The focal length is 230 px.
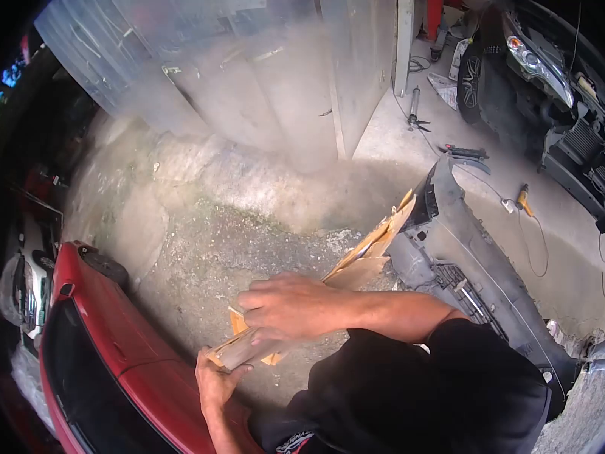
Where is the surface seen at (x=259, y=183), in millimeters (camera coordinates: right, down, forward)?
(-353, -353, 1853)

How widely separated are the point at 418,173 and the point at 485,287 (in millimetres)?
955

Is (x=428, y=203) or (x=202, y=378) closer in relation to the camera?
(x=202, y=378)

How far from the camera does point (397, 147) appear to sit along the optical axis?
158.4 centimetres

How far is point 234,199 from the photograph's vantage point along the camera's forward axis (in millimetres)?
1926

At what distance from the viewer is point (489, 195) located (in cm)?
127.1

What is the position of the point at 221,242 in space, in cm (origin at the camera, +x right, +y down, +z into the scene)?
(-68.7, 12.9, 186.8)

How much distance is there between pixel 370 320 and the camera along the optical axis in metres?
0.28

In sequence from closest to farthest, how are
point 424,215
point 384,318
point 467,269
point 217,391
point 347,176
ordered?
point 384,318, point 217,391, point 424,215, point 467,269, point 347,176

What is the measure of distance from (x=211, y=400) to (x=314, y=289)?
0.33m

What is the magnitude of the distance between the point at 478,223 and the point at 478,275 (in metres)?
0.41

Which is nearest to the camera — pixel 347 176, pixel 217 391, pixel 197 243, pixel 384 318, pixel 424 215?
pixel 384 318

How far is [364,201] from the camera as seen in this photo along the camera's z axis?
1556 mm

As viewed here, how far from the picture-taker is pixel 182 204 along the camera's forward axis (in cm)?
217.3

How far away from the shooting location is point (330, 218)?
1.61 meters

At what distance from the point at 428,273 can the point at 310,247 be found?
823 mm

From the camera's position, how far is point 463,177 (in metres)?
1.40

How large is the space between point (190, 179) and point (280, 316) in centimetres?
231.1

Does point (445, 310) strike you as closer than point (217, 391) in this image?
Yes

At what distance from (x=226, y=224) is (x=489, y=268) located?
2035 mm

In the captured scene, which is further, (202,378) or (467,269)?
(467,269)

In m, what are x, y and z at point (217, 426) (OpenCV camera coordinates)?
(-0.177, 0.389, 0.304)

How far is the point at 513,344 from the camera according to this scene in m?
0.88
